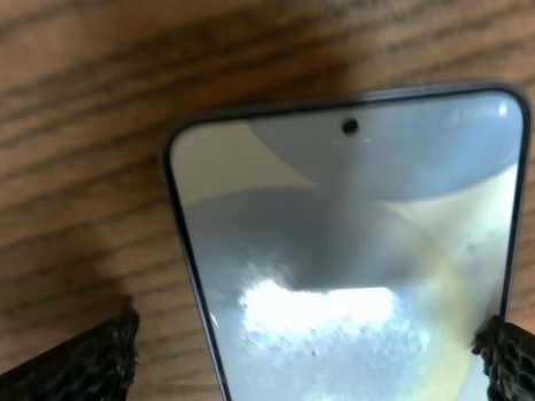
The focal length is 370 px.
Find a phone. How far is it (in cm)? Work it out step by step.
Pixel: (346, 229)
Edges: (184, 246), (513, 246)
Apparent size = 513 − 184 = 329 px
Actual size ≈ 7.6 cm
Depth = focal length × actual size ÷ apparent size = 370 × 7.6 ÷ 329 = 8.5 cm
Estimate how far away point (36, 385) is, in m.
0.063
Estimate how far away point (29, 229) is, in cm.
8.3
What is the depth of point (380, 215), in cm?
8.1
